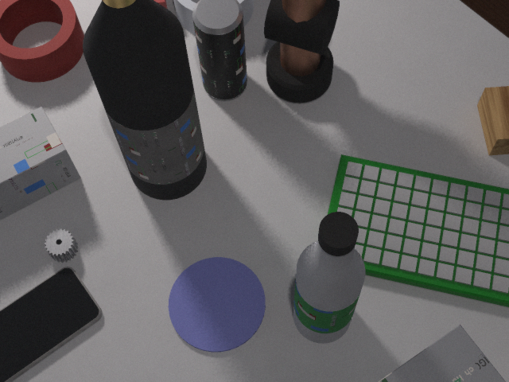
[INFO] object width the gear: 0.03 m
[INFO] the can distance to camera: 0.80 m
[INFO] closer one (the roll of tape at 45,56, the bottle at 328,280): the bottle
